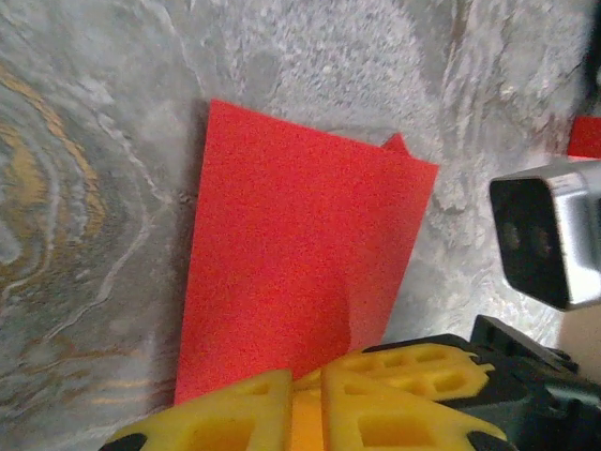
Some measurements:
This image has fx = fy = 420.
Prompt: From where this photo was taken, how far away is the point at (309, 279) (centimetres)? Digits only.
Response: 12.8

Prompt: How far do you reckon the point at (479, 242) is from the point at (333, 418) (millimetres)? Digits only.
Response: 192

